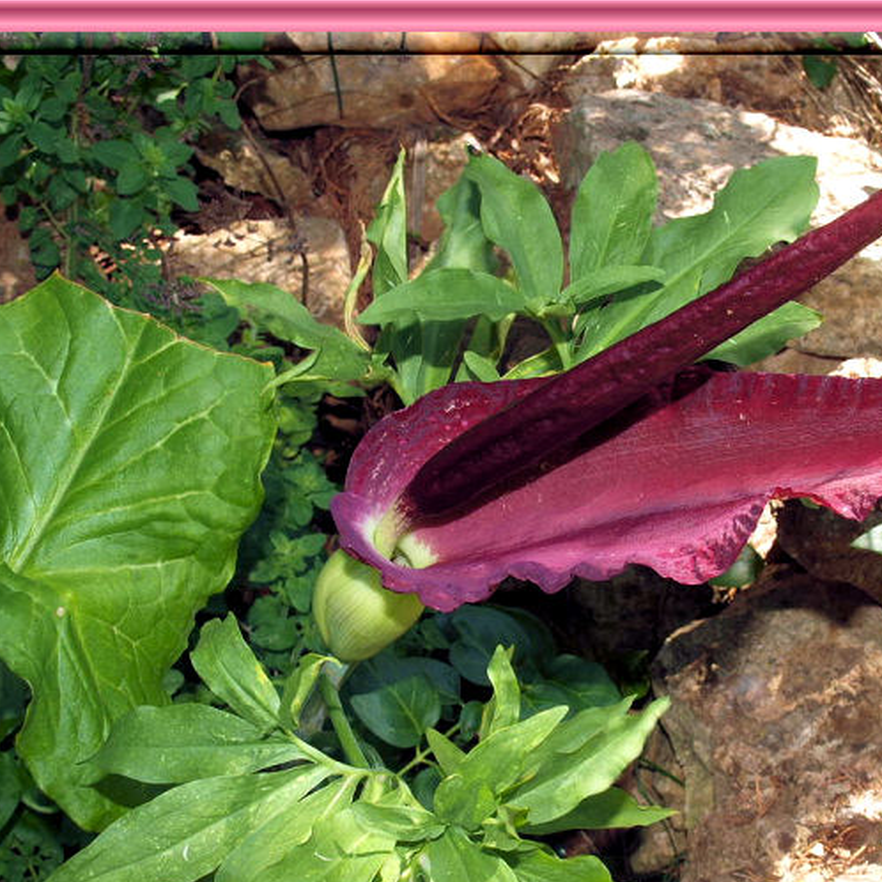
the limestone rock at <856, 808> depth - 85 centimeters
